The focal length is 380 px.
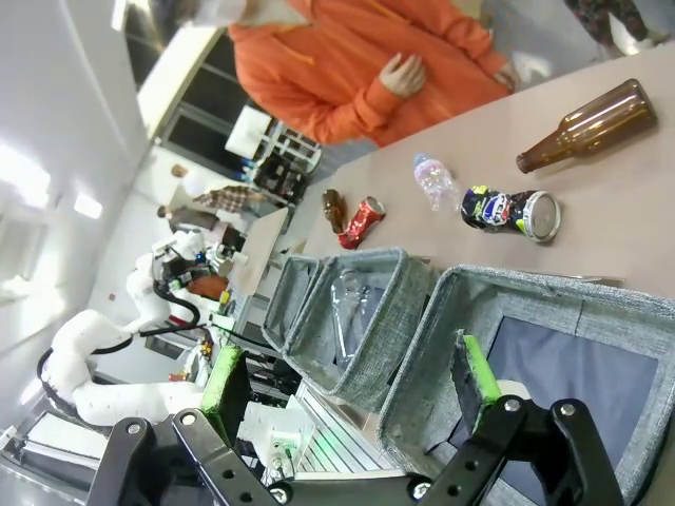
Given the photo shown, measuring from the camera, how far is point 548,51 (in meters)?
1.54

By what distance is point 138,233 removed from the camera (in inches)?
191.45

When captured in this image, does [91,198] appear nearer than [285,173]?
Yes

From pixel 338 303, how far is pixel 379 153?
0.44 metres

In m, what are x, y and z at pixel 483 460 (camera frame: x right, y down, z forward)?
(0.035, 0.047, 0.079)

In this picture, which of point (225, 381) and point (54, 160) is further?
point (54, 160)

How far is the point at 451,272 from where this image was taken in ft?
1.34

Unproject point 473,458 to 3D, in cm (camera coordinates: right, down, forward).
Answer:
(3.2, 4.7, 8.0)

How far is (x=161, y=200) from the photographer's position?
495.9 cm

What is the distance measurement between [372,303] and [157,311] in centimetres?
71.6

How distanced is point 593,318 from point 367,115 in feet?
2.29

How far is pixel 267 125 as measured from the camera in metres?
4.20

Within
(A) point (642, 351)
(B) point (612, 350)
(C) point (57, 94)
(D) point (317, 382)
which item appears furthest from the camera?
(C) point (57, 94)

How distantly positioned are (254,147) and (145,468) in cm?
447.8

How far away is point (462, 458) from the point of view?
0.08 m

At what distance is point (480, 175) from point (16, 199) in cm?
310.1

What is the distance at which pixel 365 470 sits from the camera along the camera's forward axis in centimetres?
73.1

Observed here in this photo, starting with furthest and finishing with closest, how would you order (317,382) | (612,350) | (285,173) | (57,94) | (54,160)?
(285,173), (54,160), (57,94), (317,382), (612,350)

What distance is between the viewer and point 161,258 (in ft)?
3.49

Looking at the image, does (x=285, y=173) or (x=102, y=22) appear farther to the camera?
(x=285, y=173)

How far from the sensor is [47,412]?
3.57m

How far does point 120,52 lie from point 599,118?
3699 millimetres

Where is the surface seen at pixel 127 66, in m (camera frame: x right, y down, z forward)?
(-2.032, -1.874, 2.991)
